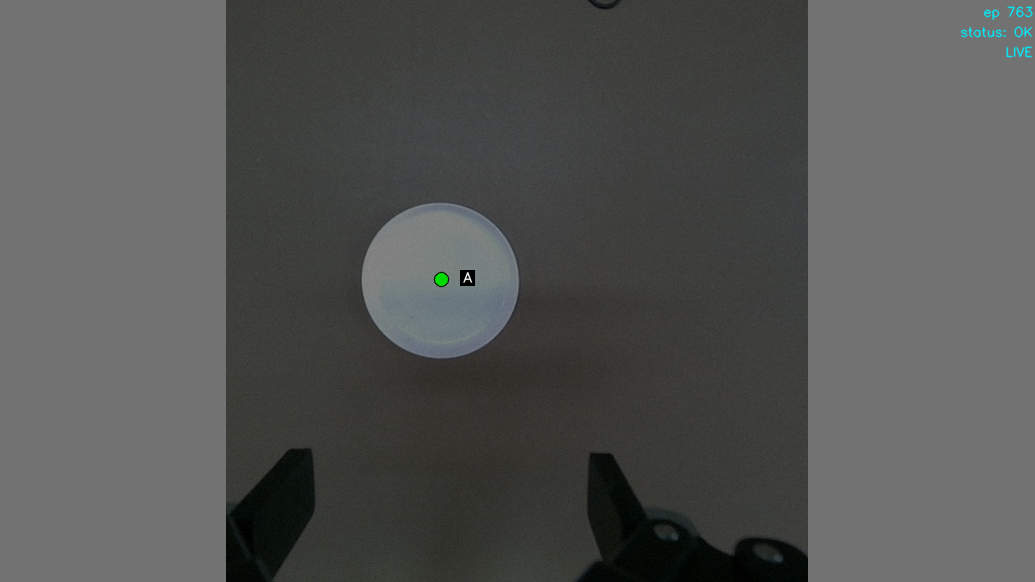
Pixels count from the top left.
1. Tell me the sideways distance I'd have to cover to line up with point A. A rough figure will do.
Best guess: 4 centimeters left.
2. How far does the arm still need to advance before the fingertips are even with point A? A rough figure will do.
Point A is 41 centimeters ahead.
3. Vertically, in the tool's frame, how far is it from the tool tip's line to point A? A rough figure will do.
Go 3 centimeters up.
